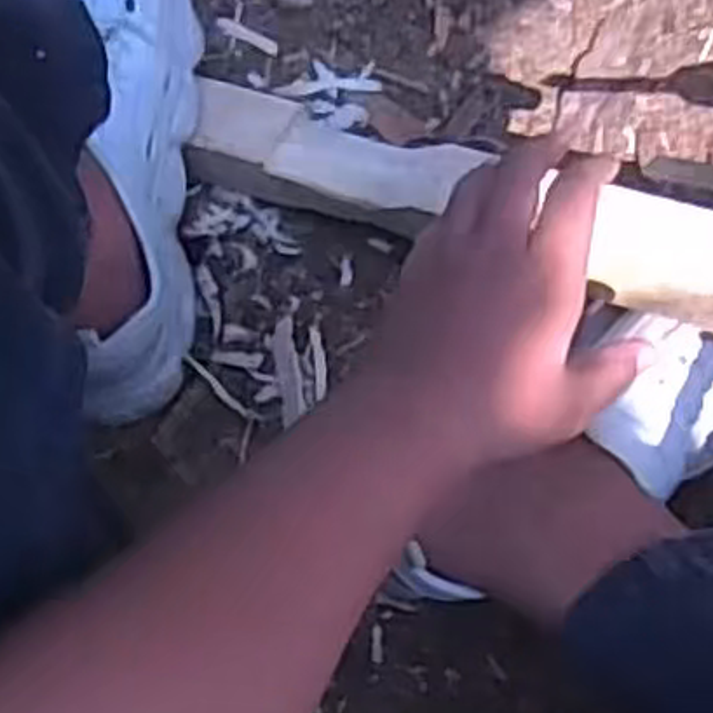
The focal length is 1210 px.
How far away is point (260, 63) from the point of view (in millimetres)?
798

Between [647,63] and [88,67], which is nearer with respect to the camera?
[88,67]

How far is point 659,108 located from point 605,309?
0.128 m

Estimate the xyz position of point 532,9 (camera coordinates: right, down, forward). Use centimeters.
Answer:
(10.7, -21.3, 74.8)

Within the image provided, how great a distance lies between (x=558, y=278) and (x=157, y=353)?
264mm

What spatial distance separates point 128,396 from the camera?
0.661 m

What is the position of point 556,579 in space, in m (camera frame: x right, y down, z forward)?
(0.093, 0.104, 0.570)

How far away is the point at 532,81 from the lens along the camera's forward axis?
73.6 centimetres

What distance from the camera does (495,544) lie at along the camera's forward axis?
0.580 meters

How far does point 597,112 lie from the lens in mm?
705

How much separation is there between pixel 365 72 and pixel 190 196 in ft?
0.459

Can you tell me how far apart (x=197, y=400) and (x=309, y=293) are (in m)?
0.097

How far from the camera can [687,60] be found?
27.53 inches

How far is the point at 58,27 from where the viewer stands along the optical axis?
1.717 ft

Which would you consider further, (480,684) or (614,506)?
(480,684)

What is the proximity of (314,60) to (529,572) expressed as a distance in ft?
1.249

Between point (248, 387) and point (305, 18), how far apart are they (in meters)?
0.265

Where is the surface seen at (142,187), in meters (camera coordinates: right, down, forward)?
(-0.123, -0.096, 0.681)

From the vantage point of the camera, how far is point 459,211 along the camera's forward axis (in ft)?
1.767

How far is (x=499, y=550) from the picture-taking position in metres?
0.579
